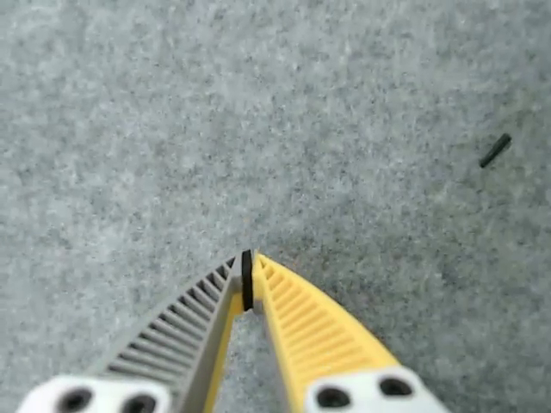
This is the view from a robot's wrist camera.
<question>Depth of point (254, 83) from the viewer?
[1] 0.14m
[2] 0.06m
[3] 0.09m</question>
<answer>[1]</answer>
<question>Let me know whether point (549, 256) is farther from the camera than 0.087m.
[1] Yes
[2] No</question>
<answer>[1]</answer>
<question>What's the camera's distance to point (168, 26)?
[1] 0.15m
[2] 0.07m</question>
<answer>[1]</answer>
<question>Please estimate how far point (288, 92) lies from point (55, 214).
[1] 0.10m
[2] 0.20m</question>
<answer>[1]</answer>
